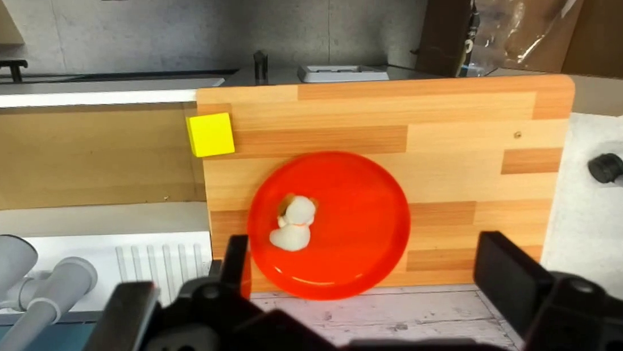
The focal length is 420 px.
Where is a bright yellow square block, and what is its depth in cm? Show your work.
Pixel: (213, 135)
Edges: (189, 138), (232, 132)
Size in pixels = sqrt((232 - 189)**2 + (138 - 132)**2) = 43 px
True size ~ 4.3 cm
Distance = focal length * true size / size in pixels = 420 * 4.3 / 43 = 42.0 cm
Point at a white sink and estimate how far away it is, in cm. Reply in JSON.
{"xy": [66, 99], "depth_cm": 45.1}
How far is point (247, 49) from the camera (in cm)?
96.0
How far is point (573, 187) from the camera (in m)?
1.012
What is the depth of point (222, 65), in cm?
97.2
